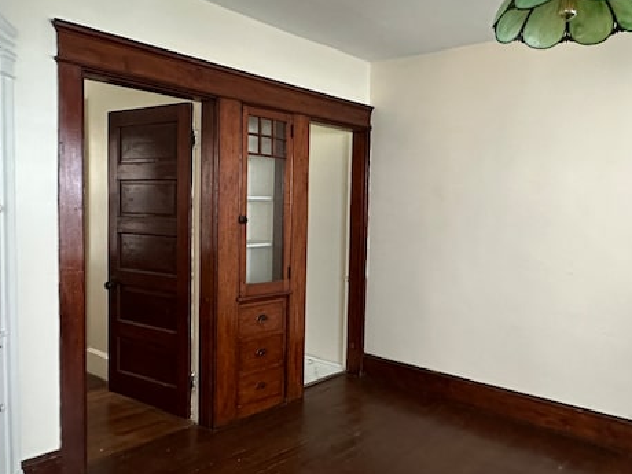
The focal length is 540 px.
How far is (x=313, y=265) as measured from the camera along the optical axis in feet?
16.2

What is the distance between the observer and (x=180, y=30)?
308cm

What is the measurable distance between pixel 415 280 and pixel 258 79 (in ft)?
6.40

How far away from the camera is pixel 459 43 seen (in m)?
3.87

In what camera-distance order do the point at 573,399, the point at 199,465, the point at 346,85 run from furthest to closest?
the point at 346,85, the point at 573,399, the point at 199,465

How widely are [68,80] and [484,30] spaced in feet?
8.47

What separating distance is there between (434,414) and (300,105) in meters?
2.39

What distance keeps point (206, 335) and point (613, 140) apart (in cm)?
281

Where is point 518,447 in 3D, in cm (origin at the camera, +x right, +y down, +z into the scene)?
(124, 129, 334)

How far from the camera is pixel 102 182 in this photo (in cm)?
422

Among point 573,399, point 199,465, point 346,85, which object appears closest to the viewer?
point 199,465

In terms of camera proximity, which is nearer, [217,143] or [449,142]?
[217,143]

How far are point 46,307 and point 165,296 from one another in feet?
3.79

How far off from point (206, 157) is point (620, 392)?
9.69 ft

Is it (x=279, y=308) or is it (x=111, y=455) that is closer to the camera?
(x=111, y=455)

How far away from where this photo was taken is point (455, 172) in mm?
4034

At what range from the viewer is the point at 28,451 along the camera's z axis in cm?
254

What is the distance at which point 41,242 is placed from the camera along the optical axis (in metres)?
2.54

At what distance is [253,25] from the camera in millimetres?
3493

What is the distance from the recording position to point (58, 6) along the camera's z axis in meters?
2.55

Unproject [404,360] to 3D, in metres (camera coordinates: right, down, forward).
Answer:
(0.71, 0.99, 4.34)

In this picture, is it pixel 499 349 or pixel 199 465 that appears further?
pixel 499 349

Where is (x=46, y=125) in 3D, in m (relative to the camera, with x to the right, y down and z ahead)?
(-1.27, -0.52, 2.53)
